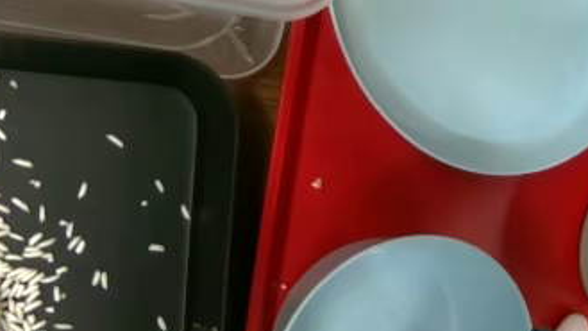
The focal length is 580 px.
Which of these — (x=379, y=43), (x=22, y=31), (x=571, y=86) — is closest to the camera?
(x=22, y=31)

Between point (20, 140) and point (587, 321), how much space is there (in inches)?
11.50

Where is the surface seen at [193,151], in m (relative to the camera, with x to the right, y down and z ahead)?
(-0.040, -0.006, 0.247)

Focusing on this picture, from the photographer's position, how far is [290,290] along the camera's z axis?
0.263 metres

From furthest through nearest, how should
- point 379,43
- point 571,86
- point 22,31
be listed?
point 571,86, point 379,43, point 22,31

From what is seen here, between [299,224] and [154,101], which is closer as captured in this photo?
[154,101]

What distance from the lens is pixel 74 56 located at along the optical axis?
0.208 metres

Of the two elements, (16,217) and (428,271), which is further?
(428,271)

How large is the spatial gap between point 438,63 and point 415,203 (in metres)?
0.068

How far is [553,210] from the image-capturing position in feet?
0.969

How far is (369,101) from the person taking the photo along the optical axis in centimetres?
26.2

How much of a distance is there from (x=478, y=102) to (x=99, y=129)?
171mm

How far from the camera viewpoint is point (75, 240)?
0.239 m

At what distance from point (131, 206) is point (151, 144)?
0.086ft

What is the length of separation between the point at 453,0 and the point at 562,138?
0.094m

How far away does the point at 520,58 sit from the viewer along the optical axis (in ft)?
0.920

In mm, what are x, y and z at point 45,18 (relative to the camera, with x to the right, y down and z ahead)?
(-91, -54, 228)

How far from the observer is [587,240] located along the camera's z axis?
11.75 inches

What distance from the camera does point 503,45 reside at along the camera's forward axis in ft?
0.909

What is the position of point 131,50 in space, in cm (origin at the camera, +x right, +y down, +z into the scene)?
(-5.2, -3.7, 19.7)

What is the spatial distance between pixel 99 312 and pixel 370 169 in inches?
5.02

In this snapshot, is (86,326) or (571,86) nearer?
(86,326)

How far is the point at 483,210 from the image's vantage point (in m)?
0.284
